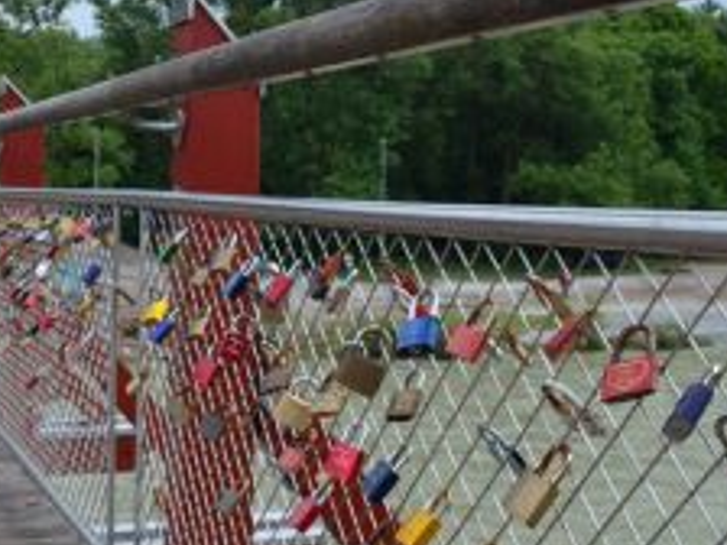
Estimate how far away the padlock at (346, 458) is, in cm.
230.9
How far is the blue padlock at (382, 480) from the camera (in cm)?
219.3
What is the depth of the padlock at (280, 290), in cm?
263.3
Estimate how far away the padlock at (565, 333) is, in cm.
177.1
